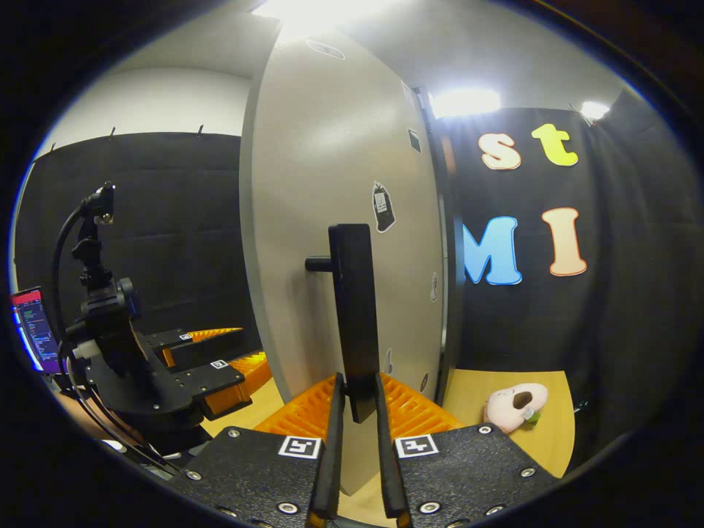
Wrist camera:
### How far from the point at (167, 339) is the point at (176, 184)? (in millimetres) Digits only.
816

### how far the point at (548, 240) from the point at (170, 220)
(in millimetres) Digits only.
1384

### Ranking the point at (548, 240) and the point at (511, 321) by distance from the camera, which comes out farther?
point at (511, 321)

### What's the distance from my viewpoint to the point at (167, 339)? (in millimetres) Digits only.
220

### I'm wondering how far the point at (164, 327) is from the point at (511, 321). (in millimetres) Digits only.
1303

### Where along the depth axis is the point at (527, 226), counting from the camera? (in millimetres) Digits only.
642

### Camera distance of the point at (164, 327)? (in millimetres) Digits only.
657

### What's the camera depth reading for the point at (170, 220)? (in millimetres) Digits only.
693

